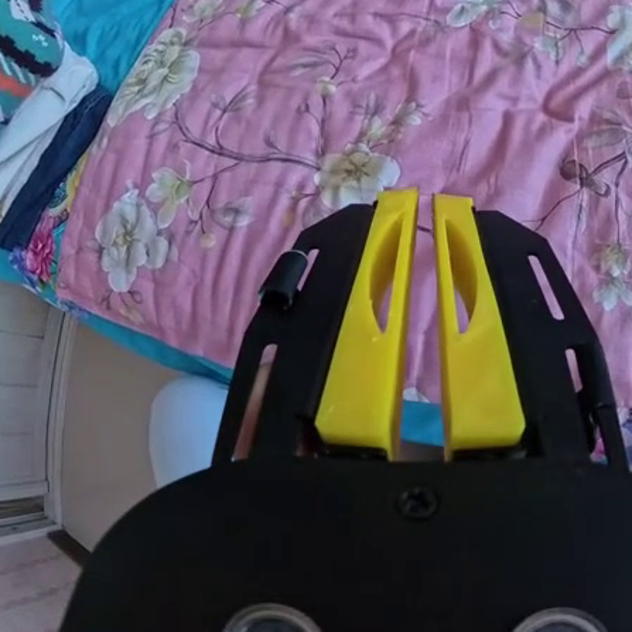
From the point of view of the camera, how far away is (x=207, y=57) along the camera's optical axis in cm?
51.4

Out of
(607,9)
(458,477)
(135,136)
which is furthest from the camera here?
(135,136)

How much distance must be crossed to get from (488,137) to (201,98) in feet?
1.294

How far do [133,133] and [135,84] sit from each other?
113mm

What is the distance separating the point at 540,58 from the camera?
34.9 centimetres

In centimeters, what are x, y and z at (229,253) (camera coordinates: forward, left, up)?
(45.6, 9.9, 6.6)

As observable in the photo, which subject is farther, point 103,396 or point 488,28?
point 103,396

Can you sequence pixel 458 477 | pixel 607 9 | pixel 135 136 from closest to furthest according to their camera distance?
pixel 458 477, pixel 607 9, pixel 135 136

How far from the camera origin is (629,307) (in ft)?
1.017

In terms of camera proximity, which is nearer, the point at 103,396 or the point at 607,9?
the point at 607,9

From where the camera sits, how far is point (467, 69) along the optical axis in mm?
377

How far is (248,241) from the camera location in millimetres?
449

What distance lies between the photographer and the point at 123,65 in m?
0.595

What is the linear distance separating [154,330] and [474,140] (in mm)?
448

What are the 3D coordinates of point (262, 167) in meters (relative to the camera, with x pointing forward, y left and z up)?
(0.450, 0.068, 0.168)

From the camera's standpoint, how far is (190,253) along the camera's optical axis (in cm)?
47.5

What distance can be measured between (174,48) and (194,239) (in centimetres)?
34.5

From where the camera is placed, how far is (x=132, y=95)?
0.550 m

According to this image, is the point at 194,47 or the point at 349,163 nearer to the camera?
the point at 349,163

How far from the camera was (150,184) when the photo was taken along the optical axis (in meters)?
0.501

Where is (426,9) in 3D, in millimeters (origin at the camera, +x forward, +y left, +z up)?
(394, -125, 391)

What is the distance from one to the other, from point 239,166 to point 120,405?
0.381 meters

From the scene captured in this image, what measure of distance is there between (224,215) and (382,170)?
194 millimetres
